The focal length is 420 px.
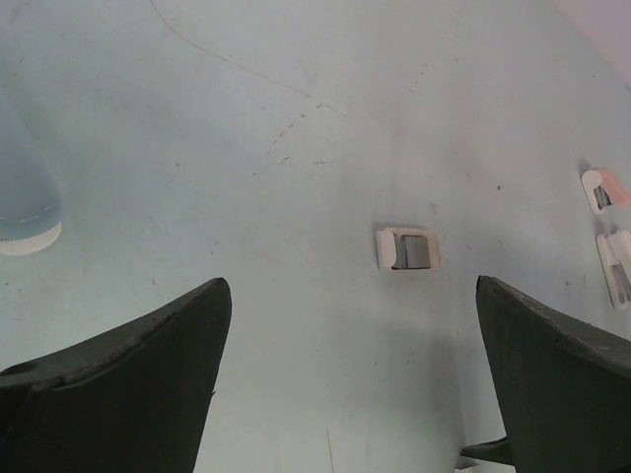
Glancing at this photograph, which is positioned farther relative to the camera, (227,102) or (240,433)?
(227,102)

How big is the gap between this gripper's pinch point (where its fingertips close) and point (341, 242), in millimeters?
168

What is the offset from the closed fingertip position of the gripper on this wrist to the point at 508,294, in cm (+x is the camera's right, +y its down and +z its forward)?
(4.2, -0.2, -3.2)

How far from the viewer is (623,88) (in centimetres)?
74.2

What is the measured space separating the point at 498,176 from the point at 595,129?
1.030 ft

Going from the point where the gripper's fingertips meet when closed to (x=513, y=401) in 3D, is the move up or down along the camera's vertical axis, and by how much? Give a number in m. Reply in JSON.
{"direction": "down", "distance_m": 0.027}

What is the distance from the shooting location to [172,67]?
0.28 m

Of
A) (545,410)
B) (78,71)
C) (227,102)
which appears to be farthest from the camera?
(227,102)

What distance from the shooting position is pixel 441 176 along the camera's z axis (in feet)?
1.30

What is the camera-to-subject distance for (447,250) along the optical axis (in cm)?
37.9

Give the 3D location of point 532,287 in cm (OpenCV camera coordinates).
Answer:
(23.9, 5.6, 44.2)

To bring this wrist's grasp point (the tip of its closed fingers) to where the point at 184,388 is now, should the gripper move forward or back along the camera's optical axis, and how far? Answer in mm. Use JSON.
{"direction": "back", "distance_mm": 35}

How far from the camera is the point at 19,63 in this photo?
0.762ft

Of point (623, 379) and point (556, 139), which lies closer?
point (623, 379)

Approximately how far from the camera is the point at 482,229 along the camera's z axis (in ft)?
1.36

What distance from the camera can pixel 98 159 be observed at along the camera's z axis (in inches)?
9.52

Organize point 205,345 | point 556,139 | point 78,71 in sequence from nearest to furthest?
point 205,345
point 78,71
point 556,139

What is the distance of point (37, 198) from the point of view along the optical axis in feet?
0.60

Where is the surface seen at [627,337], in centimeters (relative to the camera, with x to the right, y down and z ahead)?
(43.3, 14.1, 54.3)

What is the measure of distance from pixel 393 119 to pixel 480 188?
0.410 feet

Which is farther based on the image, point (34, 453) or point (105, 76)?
point (105, 76)

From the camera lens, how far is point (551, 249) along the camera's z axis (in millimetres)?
480

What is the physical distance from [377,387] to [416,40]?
1.093ft

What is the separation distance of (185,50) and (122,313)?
0.17m

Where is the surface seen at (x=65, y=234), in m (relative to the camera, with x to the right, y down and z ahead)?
(-0.125, -0.001, 0.226)

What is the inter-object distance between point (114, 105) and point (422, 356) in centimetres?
27.7

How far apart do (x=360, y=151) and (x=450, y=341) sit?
18.0 centimetres
